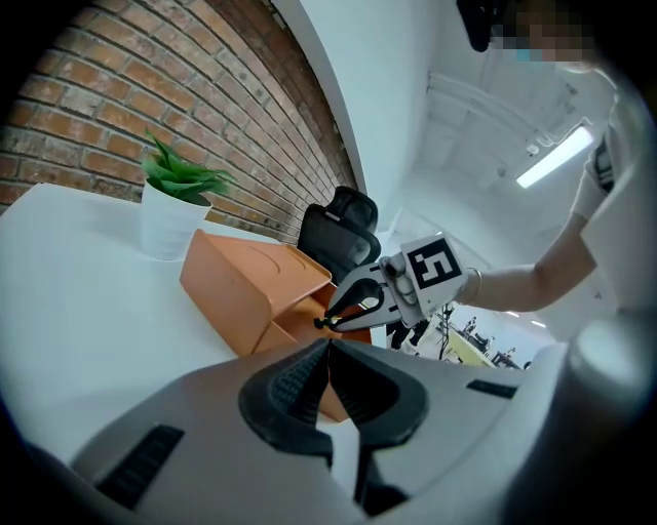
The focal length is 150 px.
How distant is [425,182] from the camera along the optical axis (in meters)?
2.399

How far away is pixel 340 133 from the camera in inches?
30.95

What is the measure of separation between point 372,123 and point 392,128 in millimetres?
420

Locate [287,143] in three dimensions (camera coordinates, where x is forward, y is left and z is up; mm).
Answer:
(583, 180, 537)

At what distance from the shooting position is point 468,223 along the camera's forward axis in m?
2.156

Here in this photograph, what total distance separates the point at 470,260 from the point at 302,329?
509.1 cm

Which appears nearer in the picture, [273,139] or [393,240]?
[273,139]

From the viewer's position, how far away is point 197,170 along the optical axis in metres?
0.149

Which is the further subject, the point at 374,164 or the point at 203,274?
the point at 374,164

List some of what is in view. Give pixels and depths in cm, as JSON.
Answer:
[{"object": "black office chair", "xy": [339, 234], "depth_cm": 72.6}]

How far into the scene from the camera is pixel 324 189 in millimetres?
1043

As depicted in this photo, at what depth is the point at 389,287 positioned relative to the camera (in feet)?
0.707

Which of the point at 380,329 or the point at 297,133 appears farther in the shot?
the point at 297,133

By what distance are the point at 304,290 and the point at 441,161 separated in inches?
130.53

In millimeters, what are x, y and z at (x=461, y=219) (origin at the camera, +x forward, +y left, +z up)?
(2203, -2362, 754)

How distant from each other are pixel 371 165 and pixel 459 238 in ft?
7.557

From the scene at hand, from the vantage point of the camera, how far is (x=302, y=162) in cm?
72.9

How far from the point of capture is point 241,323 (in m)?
0.137
